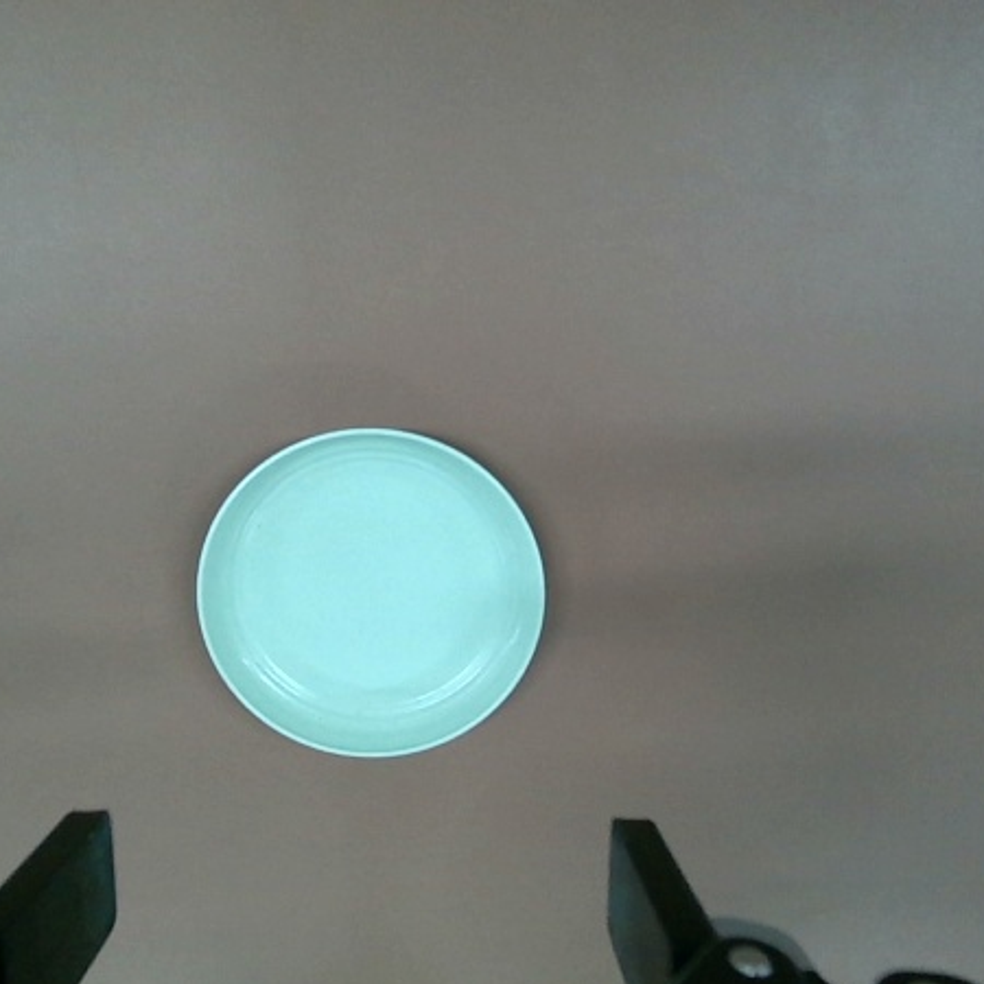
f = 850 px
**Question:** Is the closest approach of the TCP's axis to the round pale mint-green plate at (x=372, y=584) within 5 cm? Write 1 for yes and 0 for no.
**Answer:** 1

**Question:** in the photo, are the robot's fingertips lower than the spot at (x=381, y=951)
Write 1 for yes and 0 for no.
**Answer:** 0

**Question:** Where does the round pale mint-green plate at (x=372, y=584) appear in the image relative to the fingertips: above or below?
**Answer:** above

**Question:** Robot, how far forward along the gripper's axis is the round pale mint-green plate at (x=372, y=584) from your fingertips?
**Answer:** 33.9 cm

